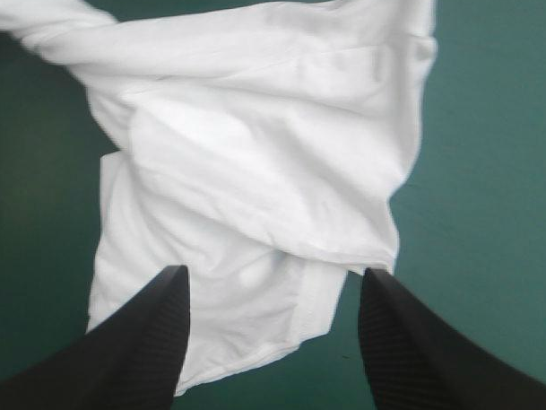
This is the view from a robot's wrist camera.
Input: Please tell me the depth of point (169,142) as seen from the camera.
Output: Somewhere near 11.3 in.
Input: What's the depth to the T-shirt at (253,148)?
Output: 11.6 in, roughly.
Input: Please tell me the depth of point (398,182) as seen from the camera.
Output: 11.5 in from the camera.
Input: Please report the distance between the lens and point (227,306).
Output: Roughly 11.9 in.
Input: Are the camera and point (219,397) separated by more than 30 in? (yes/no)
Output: No
